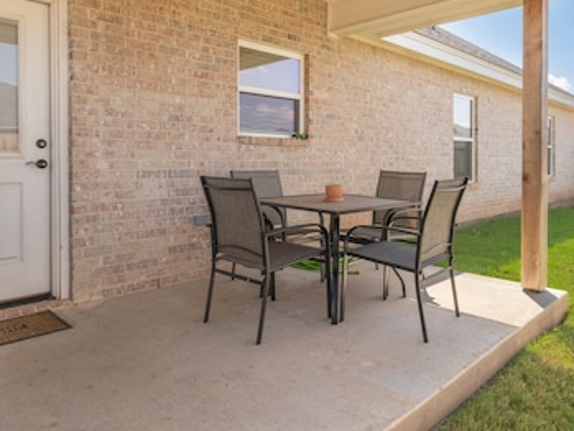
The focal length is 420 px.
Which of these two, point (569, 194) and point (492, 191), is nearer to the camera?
point (492, 191)

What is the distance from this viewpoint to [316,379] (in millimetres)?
2264

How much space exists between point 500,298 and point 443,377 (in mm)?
1465

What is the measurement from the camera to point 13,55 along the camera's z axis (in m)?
3.30

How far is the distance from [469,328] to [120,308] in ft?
8.33

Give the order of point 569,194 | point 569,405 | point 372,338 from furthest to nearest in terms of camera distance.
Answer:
point 569,194
point 372,338
point 569,405

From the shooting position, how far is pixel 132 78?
3609mm

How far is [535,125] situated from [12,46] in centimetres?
406

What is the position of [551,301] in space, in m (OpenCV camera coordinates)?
(2.08, 0.68, 3.13)

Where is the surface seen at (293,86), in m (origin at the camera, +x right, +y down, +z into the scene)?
(0.10, -1.53, 4.90)

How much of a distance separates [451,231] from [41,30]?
11.1 feet

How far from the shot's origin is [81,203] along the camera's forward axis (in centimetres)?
351

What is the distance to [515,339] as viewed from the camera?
266cm

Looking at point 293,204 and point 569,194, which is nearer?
point 293,204

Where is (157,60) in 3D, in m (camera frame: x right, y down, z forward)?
(-1.08, -1.34, 3.71)

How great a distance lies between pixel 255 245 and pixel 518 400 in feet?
5.62

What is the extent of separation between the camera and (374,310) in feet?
10.6

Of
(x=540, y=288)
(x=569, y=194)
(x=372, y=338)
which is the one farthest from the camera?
(x=569, y=194)

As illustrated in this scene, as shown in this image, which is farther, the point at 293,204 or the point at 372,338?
the point at 293,204

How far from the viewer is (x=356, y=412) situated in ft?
6.38

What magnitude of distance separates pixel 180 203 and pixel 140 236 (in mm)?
421

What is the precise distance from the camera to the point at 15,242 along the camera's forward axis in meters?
3.42

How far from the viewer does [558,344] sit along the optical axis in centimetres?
278
